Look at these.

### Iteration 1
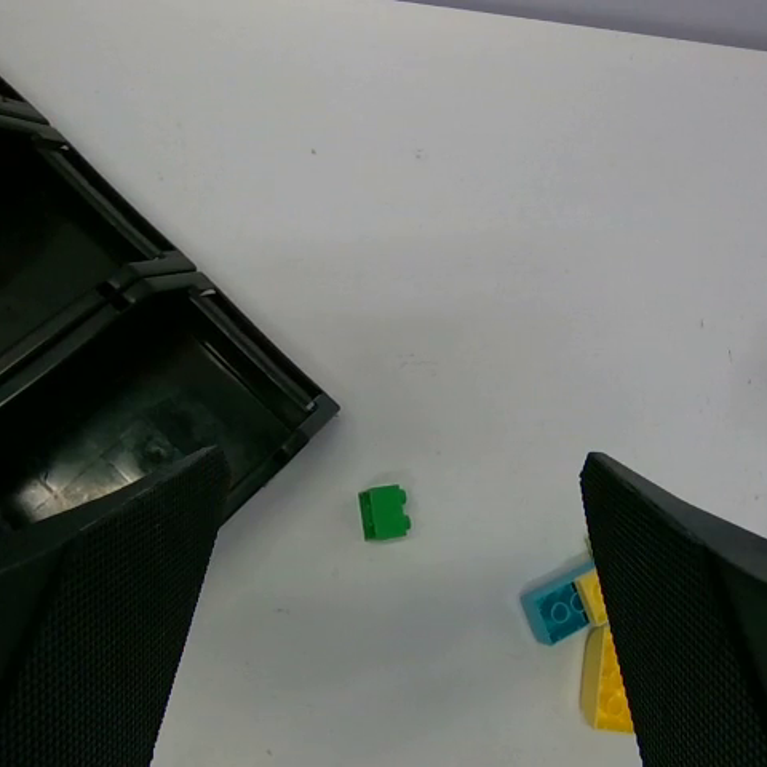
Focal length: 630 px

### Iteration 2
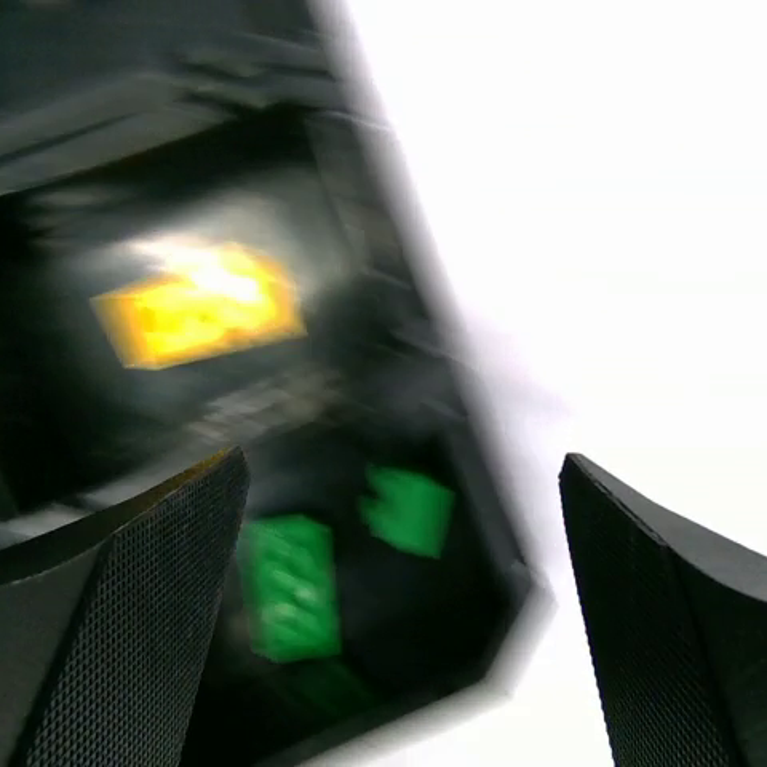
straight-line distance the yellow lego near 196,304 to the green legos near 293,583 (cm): 14

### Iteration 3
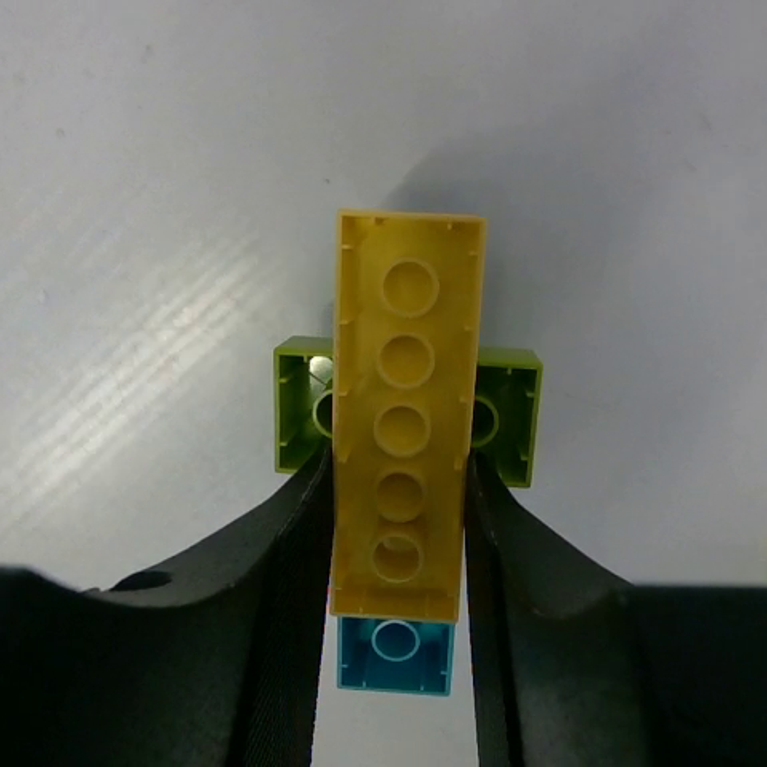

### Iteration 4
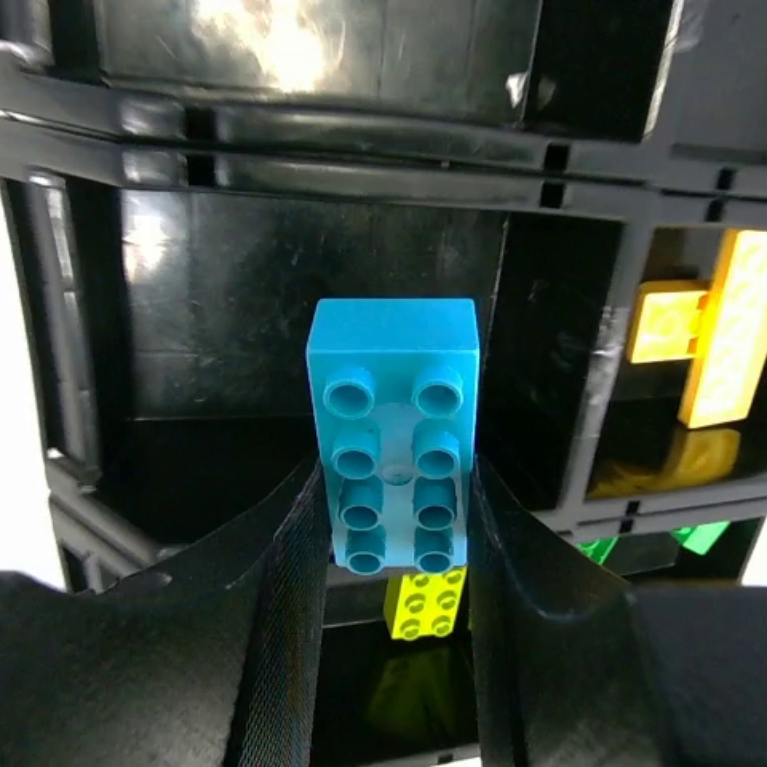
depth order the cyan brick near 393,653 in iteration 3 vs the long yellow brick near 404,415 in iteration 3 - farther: cyan brick
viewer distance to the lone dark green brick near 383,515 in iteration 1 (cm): 37
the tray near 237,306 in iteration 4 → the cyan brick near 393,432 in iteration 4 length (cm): 13
